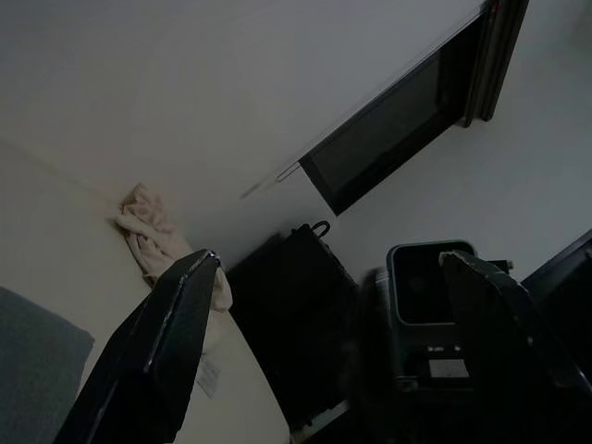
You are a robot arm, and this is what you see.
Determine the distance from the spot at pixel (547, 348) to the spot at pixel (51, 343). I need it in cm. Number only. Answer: 49.1
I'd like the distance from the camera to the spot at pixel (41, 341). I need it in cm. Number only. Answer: 40.5
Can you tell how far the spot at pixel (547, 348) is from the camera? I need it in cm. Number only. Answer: 6.8
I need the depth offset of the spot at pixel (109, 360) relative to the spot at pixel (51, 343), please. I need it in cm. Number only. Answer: -35.2
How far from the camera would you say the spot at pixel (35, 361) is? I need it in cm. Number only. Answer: 38.3
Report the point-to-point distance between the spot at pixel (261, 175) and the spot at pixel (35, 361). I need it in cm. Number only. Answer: 97.1
